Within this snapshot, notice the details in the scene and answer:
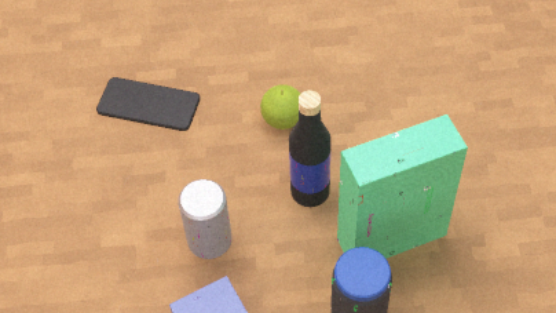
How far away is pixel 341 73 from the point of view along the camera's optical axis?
1.56 meters

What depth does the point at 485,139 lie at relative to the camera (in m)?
1.47

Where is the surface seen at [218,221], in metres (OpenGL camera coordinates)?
(-0.082, -0.089, -1.293)

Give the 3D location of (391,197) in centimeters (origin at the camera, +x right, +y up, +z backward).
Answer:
(14.9, -5.4, -121.7)

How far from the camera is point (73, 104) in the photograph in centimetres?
153.9

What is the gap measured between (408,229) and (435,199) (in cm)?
7.0

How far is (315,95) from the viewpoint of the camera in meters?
1.24

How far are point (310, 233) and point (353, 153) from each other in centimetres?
24.1

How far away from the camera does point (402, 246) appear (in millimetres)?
1351

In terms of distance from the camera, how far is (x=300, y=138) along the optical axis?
1288 millimetres

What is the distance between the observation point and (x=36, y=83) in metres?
1.56

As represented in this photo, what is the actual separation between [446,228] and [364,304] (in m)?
0.24

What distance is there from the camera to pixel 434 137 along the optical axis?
3.925 ft

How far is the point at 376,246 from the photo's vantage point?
1.32 metres

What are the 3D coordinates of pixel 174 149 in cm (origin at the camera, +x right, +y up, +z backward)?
(-16.3, 1.1, -148.3)
